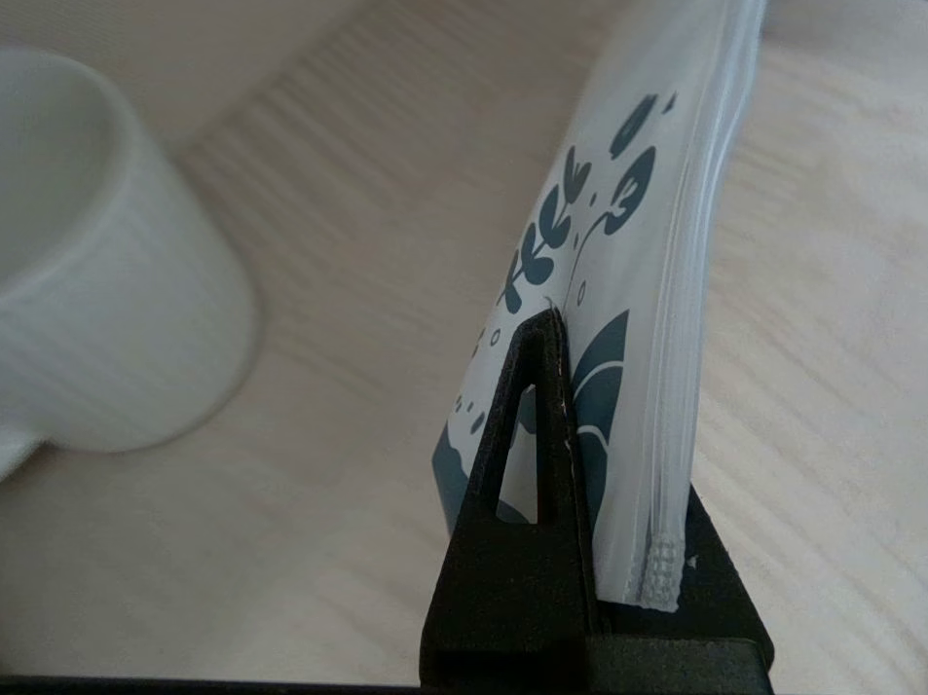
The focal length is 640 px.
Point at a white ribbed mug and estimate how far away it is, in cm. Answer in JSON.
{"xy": [71, 318], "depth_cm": 15.9}
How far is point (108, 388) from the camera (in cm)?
18.6
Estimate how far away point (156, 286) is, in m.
0.179
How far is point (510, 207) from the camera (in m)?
0.268
